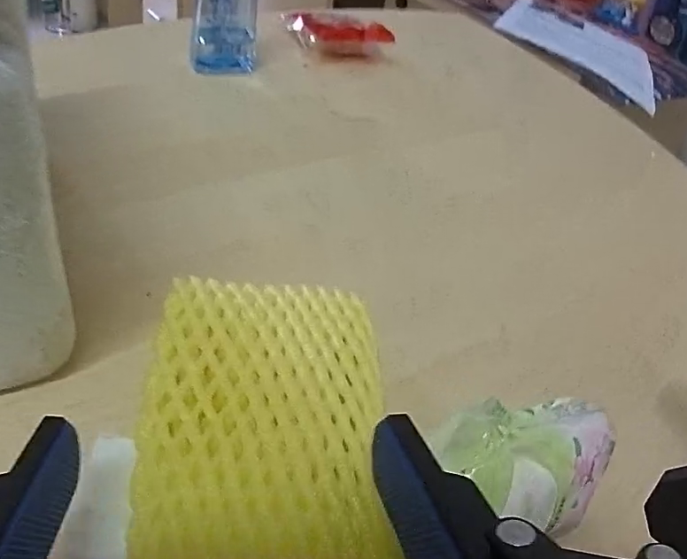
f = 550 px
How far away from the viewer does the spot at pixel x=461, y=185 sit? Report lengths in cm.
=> 28.9 cm
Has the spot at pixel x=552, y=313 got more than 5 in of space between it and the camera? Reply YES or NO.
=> YES
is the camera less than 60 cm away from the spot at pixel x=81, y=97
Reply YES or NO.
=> YES
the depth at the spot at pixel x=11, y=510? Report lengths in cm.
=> 7.0 cm
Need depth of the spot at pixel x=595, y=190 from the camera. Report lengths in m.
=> 0.327 m
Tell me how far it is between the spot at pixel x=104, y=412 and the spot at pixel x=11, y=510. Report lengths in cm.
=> 8.6 cm
